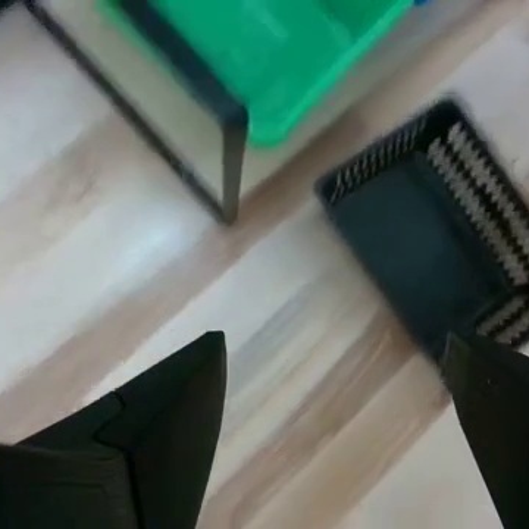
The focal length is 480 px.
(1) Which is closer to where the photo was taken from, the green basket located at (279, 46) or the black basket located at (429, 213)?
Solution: green basket
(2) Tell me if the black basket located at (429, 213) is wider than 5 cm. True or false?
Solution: true
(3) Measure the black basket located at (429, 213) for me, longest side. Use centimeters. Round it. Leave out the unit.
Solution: 16
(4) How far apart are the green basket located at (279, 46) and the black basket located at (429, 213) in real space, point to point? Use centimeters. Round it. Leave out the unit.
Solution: 16
